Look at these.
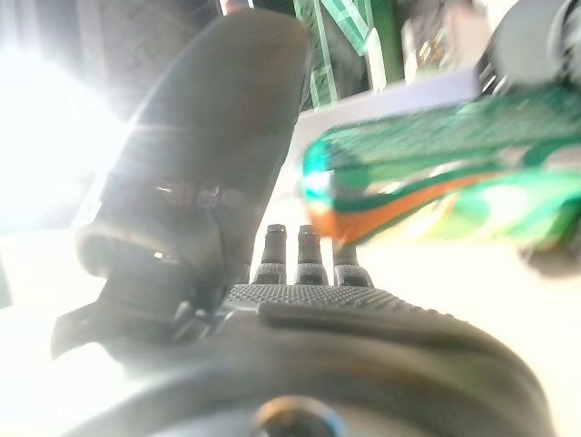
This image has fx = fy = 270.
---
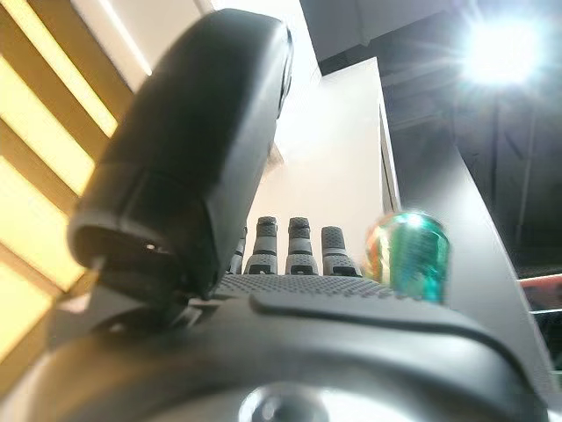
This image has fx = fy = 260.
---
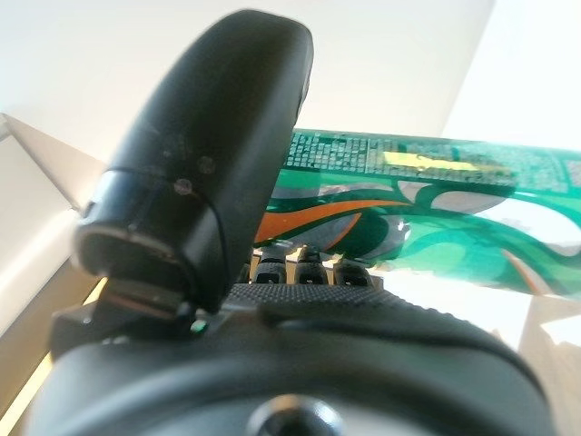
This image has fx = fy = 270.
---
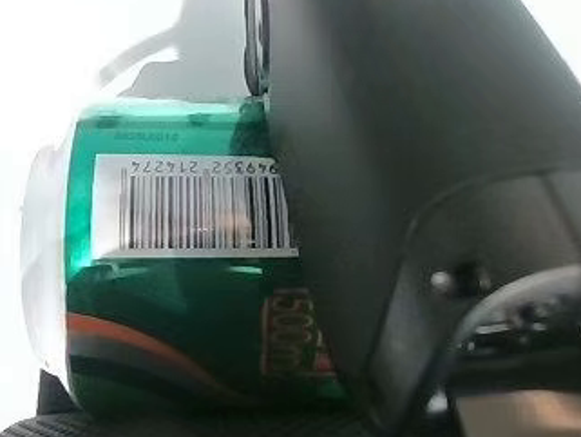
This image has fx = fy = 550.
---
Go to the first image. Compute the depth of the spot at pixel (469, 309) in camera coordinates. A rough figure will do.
Approximately 255 mm
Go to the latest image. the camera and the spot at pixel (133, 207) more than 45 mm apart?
Yes
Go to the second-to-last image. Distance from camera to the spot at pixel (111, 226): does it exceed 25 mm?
Yes
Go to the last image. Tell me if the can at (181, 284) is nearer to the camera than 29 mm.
No
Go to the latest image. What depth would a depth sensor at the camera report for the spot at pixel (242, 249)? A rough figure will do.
Approximately 69 mm
